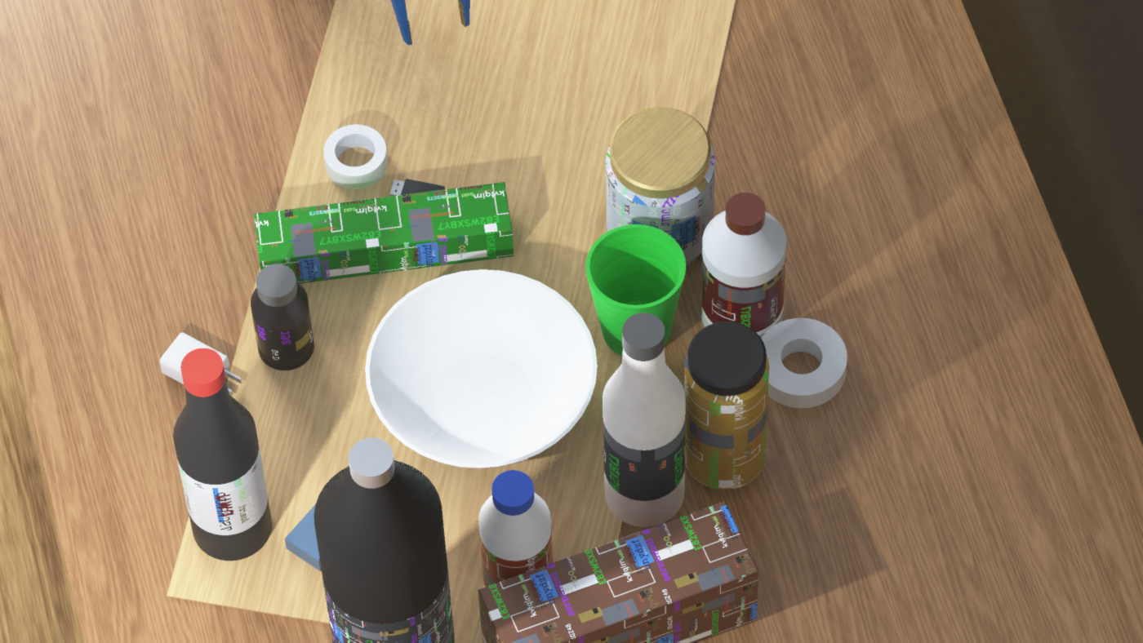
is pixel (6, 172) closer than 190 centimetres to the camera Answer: no
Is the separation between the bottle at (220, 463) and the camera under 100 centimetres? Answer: no
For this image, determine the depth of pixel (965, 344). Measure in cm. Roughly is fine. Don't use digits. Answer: three hundred five centimetres
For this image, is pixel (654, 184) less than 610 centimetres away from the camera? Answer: yes
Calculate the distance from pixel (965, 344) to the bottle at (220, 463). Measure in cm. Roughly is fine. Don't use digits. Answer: sixty centimetres
